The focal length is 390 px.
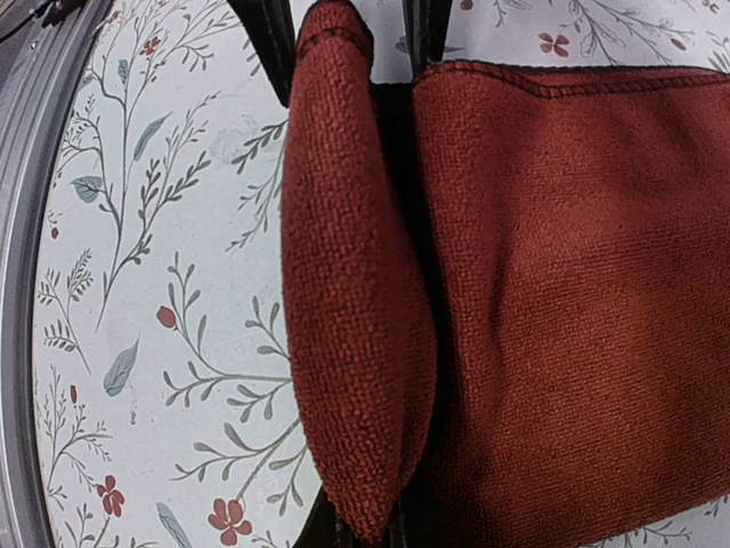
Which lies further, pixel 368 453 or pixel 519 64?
pixel 519 64

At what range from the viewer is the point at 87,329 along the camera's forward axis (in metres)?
0.142

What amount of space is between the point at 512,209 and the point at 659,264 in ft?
0.155

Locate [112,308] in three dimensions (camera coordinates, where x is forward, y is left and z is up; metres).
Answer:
(0.140, 0.108, -0.016)

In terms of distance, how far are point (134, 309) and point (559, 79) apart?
18.0cm

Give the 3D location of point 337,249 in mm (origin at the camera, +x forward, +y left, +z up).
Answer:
(72, 6, 4)

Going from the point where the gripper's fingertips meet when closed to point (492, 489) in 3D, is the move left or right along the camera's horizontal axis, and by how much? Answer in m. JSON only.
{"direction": "right", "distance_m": 0.031}

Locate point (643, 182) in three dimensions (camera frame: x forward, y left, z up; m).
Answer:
(0.096, -0.084, 0.027)

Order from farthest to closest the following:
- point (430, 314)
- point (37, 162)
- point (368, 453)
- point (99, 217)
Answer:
point (37, 162) → point (99, 217) → point (430, 314) → point (368, 453)

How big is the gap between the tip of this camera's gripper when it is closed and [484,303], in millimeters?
52

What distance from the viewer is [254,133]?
0.143 meters

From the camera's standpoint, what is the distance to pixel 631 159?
98mm

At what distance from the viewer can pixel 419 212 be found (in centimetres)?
9.8

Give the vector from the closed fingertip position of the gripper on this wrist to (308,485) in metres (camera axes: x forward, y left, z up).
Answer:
(0.015, 0.020, -0.015)

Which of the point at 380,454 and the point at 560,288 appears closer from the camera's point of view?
the point at 380,454

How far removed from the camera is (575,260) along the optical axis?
0.095m

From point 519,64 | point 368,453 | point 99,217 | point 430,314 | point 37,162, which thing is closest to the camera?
point 368,453

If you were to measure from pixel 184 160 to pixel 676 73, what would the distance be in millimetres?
201

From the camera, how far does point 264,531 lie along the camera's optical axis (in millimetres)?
107

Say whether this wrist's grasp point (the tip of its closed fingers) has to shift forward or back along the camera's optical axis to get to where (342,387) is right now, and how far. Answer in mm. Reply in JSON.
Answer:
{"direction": "back", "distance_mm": 27}

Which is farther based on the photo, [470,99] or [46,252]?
[46,252]

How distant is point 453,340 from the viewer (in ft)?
0.301

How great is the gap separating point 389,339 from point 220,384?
0.256 ft

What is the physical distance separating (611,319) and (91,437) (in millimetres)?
199

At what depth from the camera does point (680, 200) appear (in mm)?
91

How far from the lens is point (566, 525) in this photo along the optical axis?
0.078 metres

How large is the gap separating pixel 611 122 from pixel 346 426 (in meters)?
0.117
